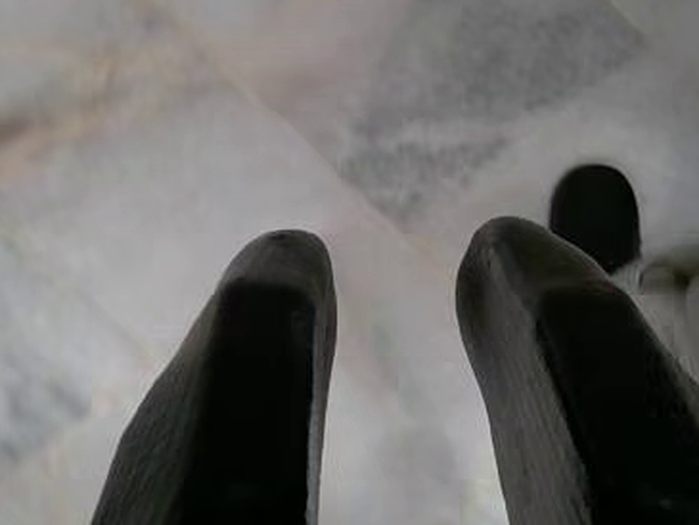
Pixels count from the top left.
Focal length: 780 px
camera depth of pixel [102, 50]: 67 cm
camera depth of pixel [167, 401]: 7 cm
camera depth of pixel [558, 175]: 64 cm
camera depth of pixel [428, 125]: 65 cm
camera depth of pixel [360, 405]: 69 cm
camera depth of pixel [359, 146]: 66 cm
